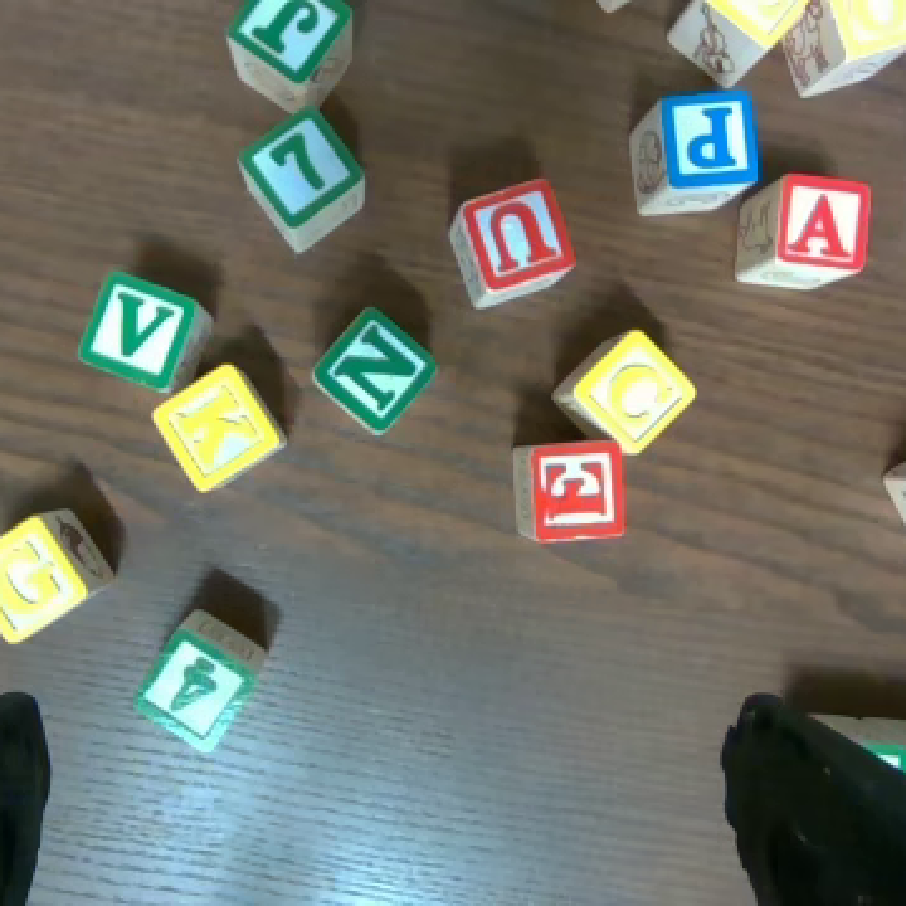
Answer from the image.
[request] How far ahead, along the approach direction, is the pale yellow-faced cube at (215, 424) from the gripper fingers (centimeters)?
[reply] Around 16.1 cm forward.
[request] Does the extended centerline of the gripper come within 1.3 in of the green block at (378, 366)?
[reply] Yes.
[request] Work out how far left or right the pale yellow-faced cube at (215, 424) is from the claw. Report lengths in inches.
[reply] From here, 2.0 in left.
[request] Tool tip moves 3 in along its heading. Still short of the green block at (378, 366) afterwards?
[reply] Yes.
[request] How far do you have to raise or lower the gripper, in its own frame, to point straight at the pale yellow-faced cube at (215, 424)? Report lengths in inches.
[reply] Go 1.2 in down.
